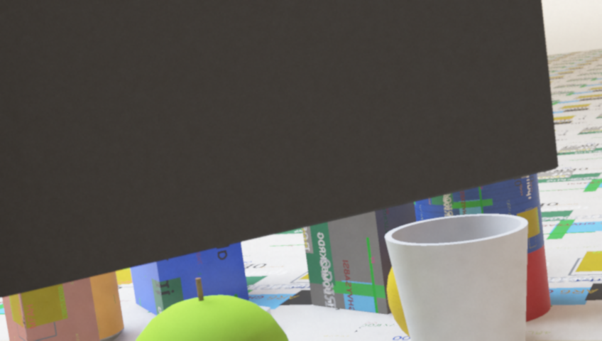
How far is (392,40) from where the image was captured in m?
0.36

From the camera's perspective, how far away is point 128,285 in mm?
833

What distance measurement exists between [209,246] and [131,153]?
0.04 m

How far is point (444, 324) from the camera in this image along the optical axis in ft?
1.47

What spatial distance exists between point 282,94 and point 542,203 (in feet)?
2.17

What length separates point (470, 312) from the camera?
1.458 ft

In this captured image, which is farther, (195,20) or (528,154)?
(528,154)

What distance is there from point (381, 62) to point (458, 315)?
0.14 metres

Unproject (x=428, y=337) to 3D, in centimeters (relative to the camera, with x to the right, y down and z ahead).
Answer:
(5.9, 7.7, 45.7)

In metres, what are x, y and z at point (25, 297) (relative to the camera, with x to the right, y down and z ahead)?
(-0.151, 0.069, 0.540)

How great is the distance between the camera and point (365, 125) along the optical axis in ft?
1.17

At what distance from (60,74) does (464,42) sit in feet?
0.52

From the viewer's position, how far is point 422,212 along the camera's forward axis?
59.7 centimetres

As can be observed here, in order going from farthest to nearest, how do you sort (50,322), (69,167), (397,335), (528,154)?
(397,335) > (50,322) > (528,154) > (69,167)

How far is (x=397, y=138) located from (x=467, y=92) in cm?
3.7

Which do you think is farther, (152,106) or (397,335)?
(397,335)

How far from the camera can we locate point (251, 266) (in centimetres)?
84.1

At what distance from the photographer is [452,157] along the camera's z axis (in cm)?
37.8

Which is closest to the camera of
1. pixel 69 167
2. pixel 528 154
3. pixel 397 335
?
pixel 69 167

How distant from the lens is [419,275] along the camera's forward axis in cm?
44.9

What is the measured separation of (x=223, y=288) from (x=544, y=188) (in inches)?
17.87

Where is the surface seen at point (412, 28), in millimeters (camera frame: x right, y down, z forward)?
(41, -53, 366)

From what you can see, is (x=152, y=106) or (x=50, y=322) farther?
(x=50, y=322)
